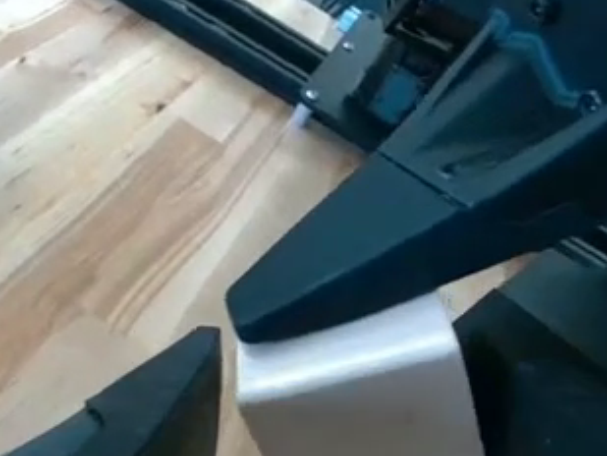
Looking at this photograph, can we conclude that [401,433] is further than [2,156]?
No

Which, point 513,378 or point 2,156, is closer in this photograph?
point 513,378

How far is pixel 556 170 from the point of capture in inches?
3.48

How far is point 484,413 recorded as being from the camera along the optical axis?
0.096 meters

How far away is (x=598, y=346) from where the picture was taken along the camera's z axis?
10.8 cm

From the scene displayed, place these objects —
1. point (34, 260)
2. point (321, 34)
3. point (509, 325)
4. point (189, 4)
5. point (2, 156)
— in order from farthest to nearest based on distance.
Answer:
point (321, 34) → point (189, 4) → point (2, 156) → point (34, 260) → point (509, 325)

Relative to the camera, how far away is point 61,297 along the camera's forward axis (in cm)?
29.9

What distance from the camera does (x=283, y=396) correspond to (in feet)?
0.293

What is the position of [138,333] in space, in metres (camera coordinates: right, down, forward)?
(-0.080, 0.051, 0.305)

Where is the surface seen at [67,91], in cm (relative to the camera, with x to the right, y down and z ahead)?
(-14.8, -8.6, 40.0)

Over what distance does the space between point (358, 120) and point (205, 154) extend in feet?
0.432

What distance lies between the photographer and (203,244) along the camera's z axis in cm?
36.1

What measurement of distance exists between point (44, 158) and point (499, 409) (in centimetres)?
32.3

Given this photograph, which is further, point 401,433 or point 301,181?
point 301,181

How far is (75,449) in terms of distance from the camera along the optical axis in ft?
0.209

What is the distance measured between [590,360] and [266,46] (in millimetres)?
460

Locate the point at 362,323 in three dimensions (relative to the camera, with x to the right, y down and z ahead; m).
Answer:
(0.009, 0.014, 0.095)

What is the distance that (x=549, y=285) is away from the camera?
0.399 ft

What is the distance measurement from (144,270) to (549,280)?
246 mm

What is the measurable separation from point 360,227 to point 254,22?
0.464m

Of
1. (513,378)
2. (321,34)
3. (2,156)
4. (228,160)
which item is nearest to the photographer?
(513,378)

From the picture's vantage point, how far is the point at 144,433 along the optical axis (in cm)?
6.7

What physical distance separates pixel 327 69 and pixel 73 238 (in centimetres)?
26.4
